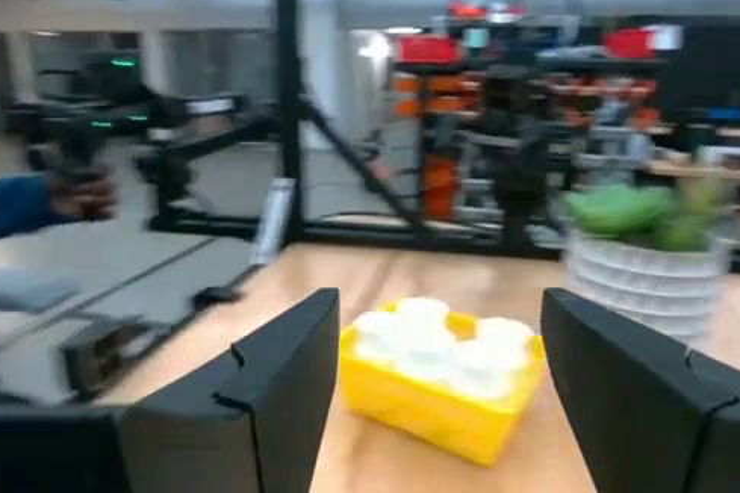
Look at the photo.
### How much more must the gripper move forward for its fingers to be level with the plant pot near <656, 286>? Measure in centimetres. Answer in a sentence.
Only counting the approach direction, the plant pot near <656, 286> is forward of the fingertip plane by 26.0 cm.

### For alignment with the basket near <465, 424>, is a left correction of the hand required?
no

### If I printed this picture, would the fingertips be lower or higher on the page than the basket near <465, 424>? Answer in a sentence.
In the picture, the fingertips appear higher than the basket near <465, 424>.

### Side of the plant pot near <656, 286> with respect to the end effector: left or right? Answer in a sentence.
In this image, the plant pot near <656, 286> sits on the gripper's right.

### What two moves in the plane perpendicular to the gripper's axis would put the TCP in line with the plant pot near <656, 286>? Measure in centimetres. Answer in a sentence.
To center the plant pot near <656, 286> on the tool axis, the gripper moves 20.6 cm to the right and 13.3 cm down.

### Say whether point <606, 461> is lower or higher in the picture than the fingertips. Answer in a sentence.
In the picture, point <606, 461> appears lower than the fingertips.

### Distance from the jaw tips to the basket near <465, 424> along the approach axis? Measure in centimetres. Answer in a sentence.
The gripper's remaining advance to be level with the basket near <465, 424> is 17.1 cm.

